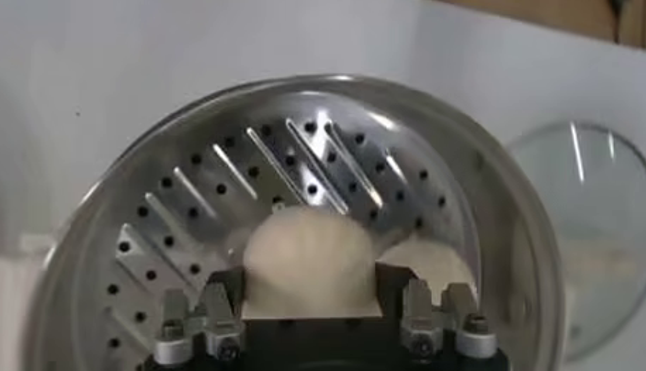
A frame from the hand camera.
Weighing the spot at pixel (624,88) against the spot at pixel (361,209) for camera distance, the nearer is the spot at pixel (361,209).
Weighing the spot at pixel (556,88) against the spot at pixel (19,230) for camera distance, the nearer is the spot at pixel (19,230).
Weighing the spot at pixel (62,95) against the spot at pixel (7,318) for camera distance, the nearer is the spot at pixel (7,318).
distance from the spot at pixel (7,318) to the spot at pixel (62,95) is roughly 22.6 cm
Relative to the camera, the spot at pixel (143,58) sits at a depth of 39.8 cm.
Straight-line distance, the spot at pixel (361,209) to the spot at pixel (624,88): 41.0 cm.
